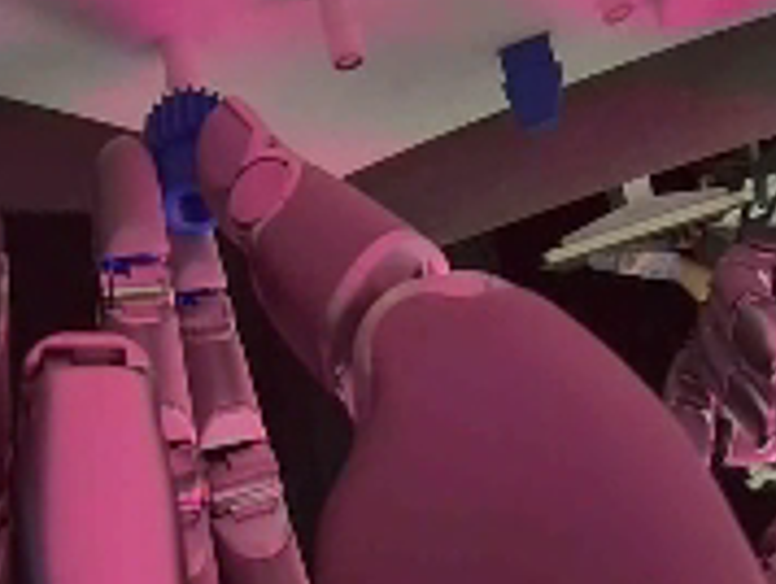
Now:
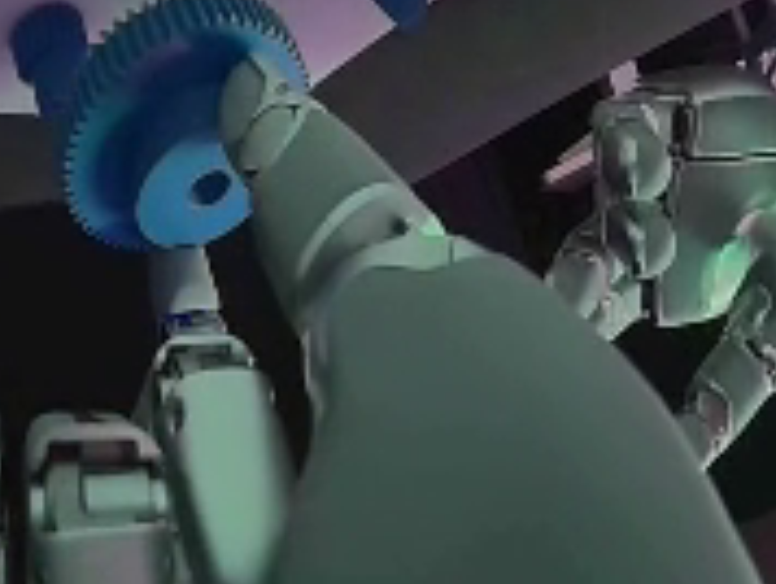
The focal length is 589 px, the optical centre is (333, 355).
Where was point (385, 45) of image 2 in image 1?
[481, 127]
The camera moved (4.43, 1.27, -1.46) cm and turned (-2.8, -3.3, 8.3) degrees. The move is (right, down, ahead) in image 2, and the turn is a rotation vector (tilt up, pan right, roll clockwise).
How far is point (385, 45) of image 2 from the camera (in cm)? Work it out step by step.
Same point in image 1: (481, 127)
Lens distortion: too large to triangulate
Estimated depth ~ 28.7 cm
